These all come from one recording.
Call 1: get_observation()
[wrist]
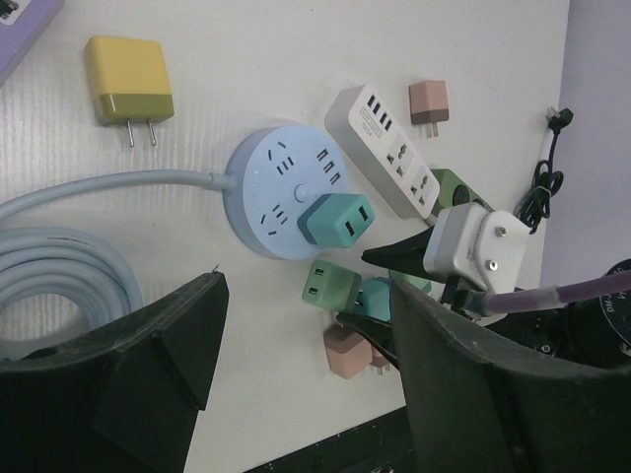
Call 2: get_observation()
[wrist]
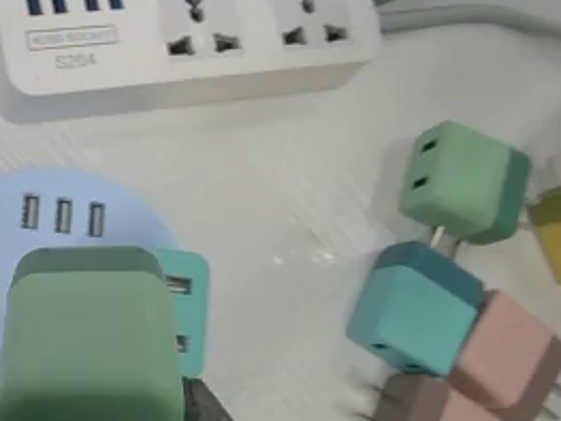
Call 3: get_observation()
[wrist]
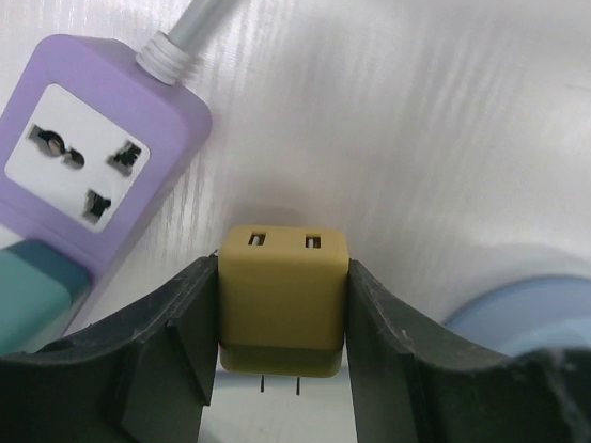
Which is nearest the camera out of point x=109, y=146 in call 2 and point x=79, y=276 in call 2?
Point x=79, y=276 in call 2
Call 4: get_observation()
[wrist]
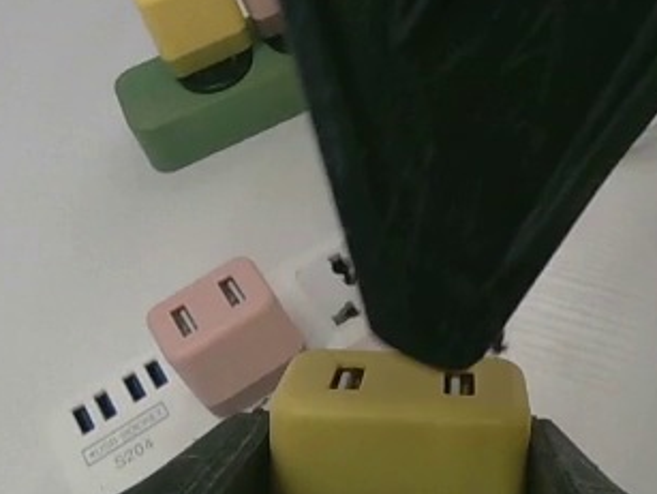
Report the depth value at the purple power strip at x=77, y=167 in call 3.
126 millimeters
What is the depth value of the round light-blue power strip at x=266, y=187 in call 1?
285 millimeters
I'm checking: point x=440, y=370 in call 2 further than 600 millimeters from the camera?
Nope
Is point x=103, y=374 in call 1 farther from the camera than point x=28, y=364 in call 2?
Nope
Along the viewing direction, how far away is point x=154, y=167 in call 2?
337 millimeters
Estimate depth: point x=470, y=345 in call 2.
360 millimeters
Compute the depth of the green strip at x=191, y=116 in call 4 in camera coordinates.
395 millimeters
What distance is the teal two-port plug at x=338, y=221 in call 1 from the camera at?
274 millimeters
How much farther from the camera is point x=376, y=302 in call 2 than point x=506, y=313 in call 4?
263 millimeters
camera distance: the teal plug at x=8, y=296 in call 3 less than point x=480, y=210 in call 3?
Yep
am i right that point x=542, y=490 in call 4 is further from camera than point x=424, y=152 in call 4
Yep
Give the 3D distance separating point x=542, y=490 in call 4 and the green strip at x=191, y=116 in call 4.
313 millimeters
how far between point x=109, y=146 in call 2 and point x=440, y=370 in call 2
162 millimeters
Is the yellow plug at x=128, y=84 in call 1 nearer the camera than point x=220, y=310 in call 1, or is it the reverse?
Point x=220, y=310 in call 1
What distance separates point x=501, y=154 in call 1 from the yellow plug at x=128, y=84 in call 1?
539 millimeters
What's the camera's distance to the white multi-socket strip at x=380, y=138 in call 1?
359 millimeters
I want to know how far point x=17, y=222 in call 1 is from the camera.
212 millimeters
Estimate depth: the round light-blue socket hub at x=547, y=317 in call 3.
143 millimeters
